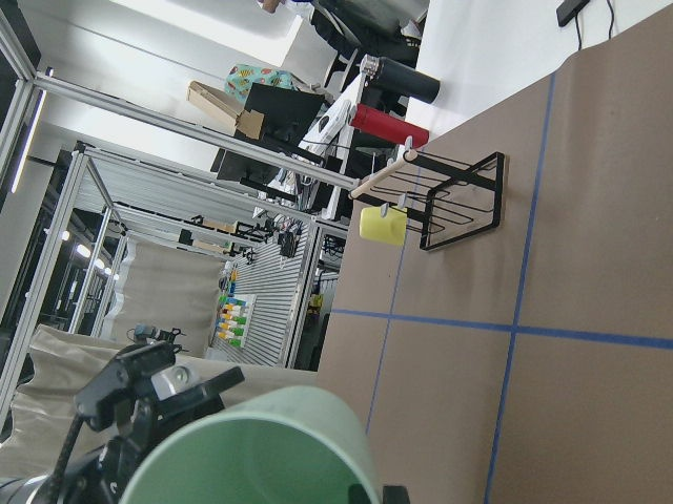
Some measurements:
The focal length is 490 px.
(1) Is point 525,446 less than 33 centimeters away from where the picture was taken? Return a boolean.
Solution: False
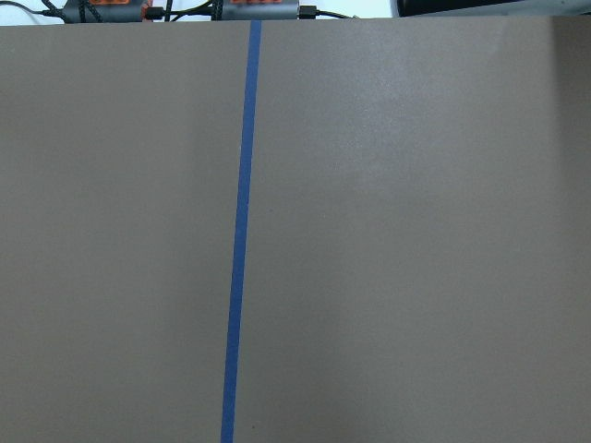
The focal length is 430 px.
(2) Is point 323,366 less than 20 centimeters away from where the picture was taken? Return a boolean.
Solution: False
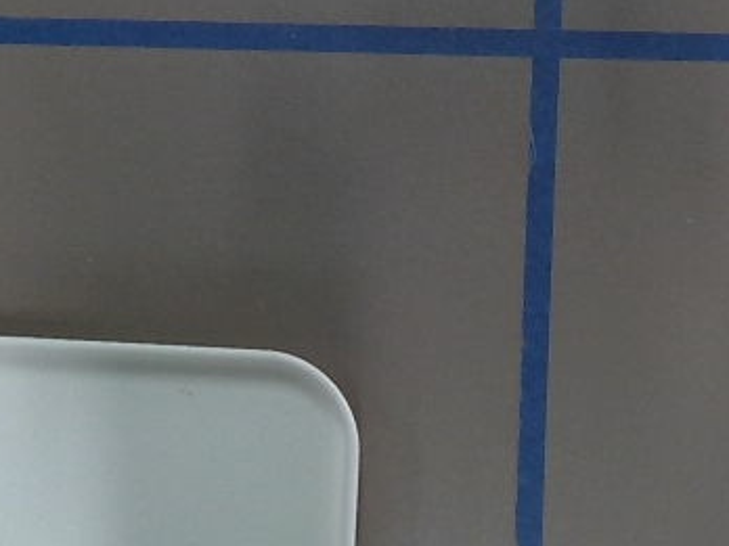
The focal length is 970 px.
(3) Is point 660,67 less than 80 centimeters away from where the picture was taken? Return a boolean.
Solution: True
